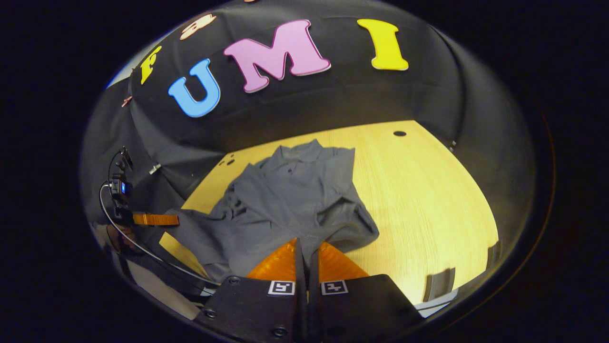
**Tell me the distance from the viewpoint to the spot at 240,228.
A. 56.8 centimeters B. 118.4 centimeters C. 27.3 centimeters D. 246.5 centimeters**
C. 27.3 centimeters

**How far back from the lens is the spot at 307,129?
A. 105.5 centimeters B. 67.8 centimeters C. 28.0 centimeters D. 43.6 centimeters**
B. 67.8 centimeters

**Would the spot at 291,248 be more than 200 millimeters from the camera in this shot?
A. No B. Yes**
A. No

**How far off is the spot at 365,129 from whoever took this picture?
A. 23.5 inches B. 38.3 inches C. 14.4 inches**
A. 23.5 inches

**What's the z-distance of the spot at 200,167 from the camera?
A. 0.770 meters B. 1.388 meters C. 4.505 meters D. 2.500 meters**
A. 0.770 meters

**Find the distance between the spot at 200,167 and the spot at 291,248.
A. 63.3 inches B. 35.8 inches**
B. 35.8 inches

